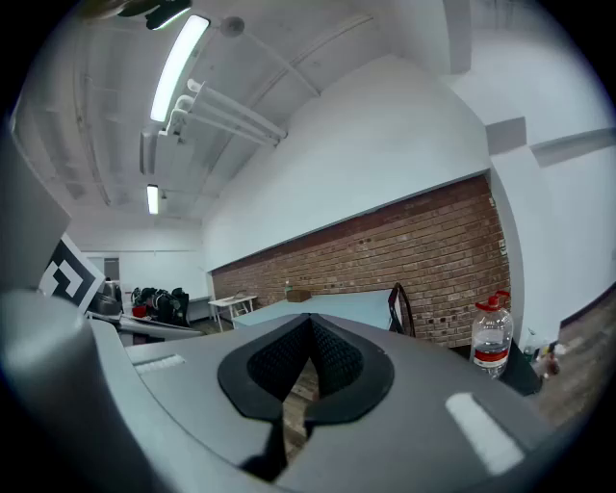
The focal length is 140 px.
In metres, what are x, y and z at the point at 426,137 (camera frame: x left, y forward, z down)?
(-0.862, 0.746, -0.795)

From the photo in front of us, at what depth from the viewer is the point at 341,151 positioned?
1.185 metres

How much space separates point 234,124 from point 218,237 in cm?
239.0

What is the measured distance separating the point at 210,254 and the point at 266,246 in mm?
2691

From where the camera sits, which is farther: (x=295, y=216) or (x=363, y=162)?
(x=295, y=216)

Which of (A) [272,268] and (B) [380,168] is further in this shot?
(A) [272,268]

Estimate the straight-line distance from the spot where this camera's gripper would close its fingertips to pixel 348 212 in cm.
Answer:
115.7

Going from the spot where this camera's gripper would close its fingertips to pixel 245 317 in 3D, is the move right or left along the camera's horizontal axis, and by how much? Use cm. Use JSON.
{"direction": "left", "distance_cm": 55.0}

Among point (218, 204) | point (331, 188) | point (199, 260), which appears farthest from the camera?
point (199, 260)

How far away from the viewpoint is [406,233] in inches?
39.68

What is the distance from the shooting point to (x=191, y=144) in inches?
64.96

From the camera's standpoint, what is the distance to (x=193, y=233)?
3.918 meters

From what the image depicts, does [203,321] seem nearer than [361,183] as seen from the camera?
No

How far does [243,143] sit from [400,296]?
9.448 feet

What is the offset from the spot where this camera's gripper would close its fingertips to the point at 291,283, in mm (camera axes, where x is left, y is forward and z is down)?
(230, 1662, 435)

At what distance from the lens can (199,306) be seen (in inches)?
136.02

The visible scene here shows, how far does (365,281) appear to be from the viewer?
47.73 inches

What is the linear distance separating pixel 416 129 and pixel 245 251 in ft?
8.276

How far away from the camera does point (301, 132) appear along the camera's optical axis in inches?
58.02

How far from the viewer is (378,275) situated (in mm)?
1141

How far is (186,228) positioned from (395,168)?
5355mm

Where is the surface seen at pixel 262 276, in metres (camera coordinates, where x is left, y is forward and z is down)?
(0.740, 2.153, 0.499)

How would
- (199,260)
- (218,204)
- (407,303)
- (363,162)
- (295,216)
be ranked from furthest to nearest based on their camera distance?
(199,260) → (218,204) → (295,216) → (363,162) → (407,303)

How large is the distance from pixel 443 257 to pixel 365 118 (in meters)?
1.334

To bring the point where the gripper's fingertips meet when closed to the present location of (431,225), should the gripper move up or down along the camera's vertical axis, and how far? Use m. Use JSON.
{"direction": "up", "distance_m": 0.194}

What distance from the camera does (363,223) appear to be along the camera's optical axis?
1.226m

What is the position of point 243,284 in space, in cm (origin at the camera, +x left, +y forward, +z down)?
(124.9, 254.9, 75.5)
